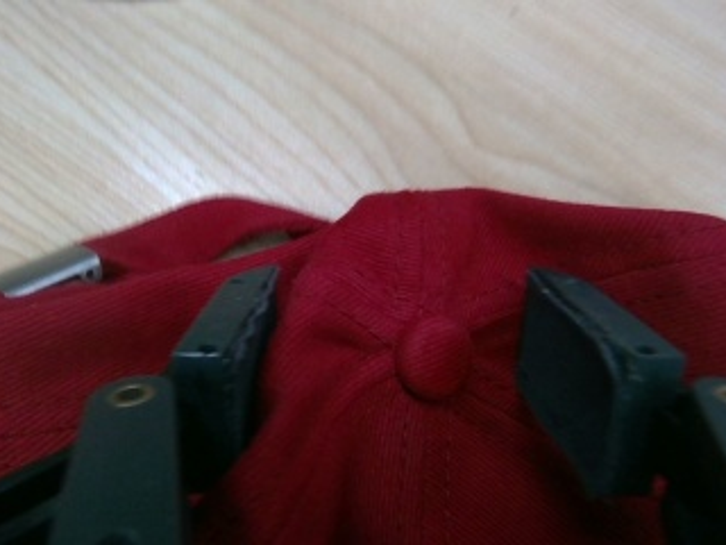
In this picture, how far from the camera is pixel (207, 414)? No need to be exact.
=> 3in.
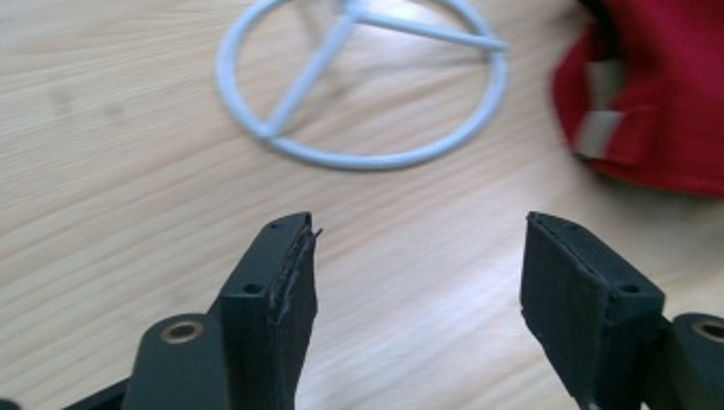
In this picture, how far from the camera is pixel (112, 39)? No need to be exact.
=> 10in.
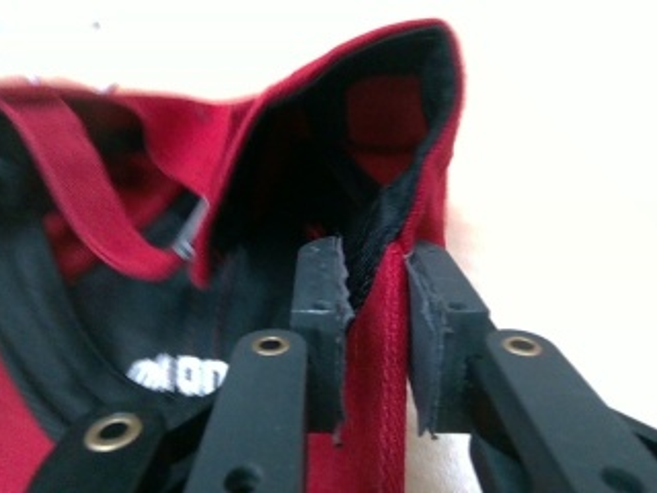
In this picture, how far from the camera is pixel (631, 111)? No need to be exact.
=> 7in.
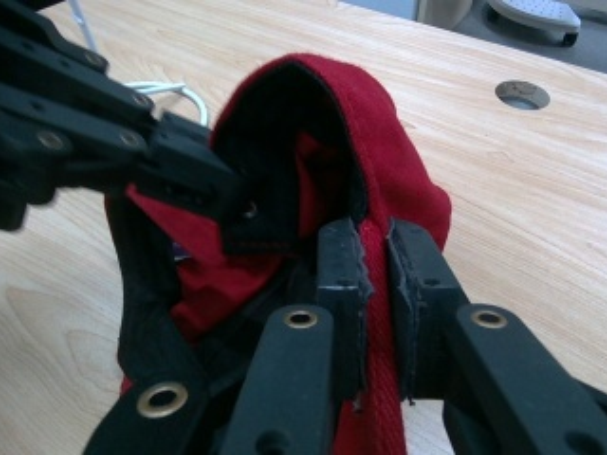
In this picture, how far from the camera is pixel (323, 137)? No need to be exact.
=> 6in.
